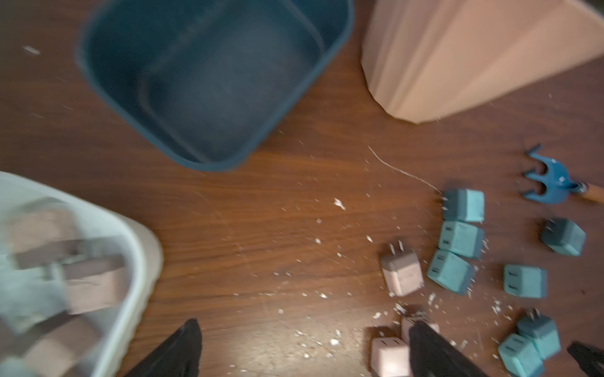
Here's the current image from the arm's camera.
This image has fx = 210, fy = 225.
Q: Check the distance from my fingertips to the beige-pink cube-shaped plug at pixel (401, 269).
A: 0.215 metres
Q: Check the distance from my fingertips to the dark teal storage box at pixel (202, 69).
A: 0.275 metres
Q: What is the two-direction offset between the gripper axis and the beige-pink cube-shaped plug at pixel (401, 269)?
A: 0.125 metres right; 0.109 metres down
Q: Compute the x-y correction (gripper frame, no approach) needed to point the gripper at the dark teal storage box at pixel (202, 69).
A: 0.119 metres left; 0.100 metres up
